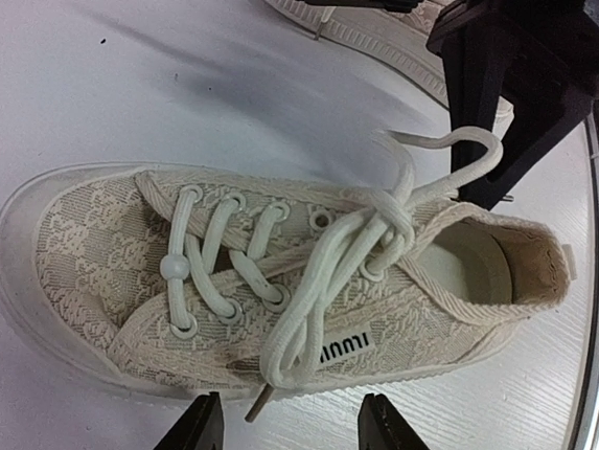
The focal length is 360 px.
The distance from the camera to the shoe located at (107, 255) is 12.0cm.
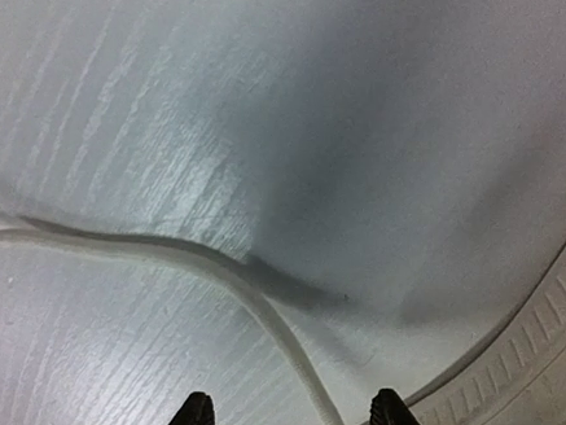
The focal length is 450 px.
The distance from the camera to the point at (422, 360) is 11.9cm.
